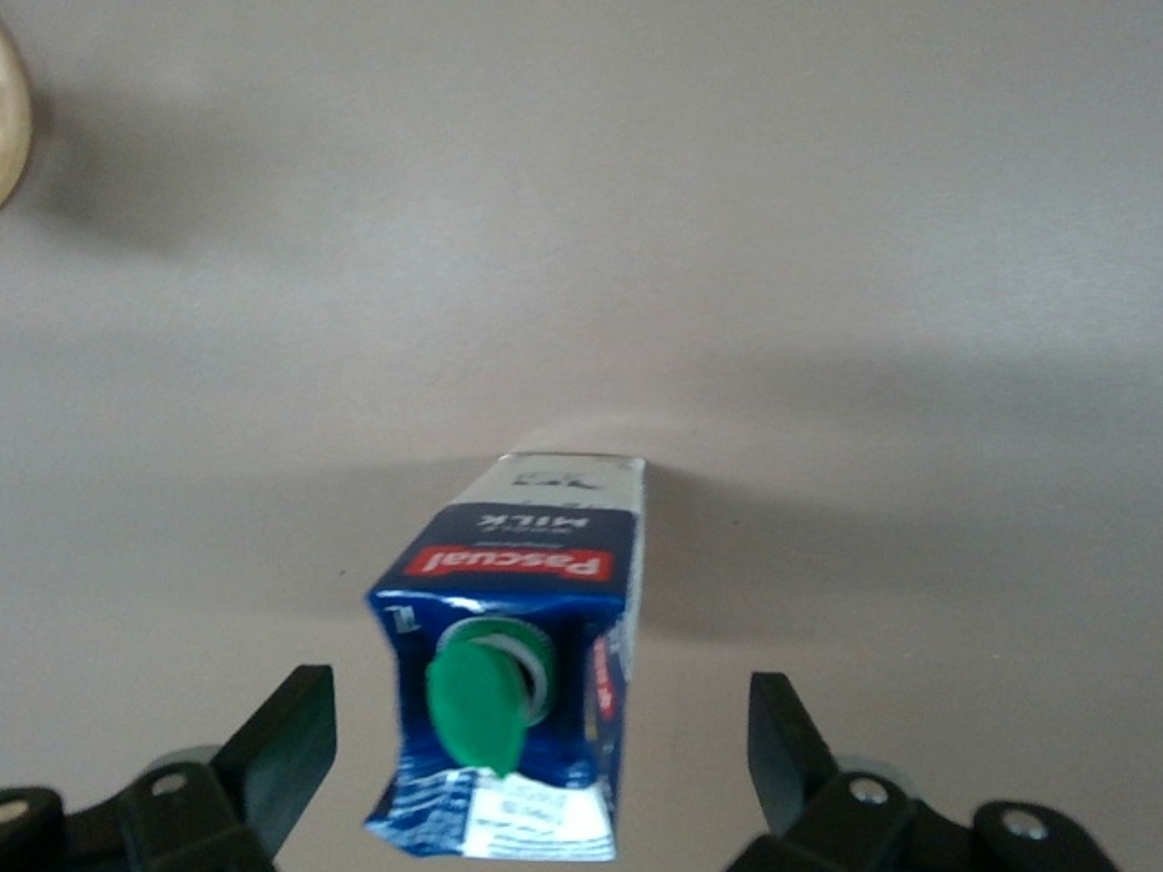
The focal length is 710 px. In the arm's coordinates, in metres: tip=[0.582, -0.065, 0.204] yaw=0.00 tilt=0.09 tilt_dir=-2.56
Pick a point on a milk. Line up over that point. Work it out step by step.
Milk: at (518, 663)
Spot straight below the gripper: (550, 683)
Error right in the picture ≈ -0.007 m
Error up in the picture ≈ 0.006 m
Picture right, in the arm's axes = (cos(yaw), sin(yaw)) = (cos(0.00), sin(0.00)) = (1.000, 0.000)
Picture up, in the arm's axes = (-sin(yaw), cos(yaw)) = (0.000, 1.000)
Move = error right × picture right + error up × picture up = -0.007 × (1.000, 0.000) + 0.006 × (0.000, 1.000) = (-0.007, 0.006) m
New position = tip + move = (0.582, -0.065) + (-0.007, 0.006) = (0.575, -0.059) m
Distance to move = √((-0.007)² + 0.006²) = 0.009 m
Lined up before the move (within 0.02 m)? 0.009 < 0.02, so yes
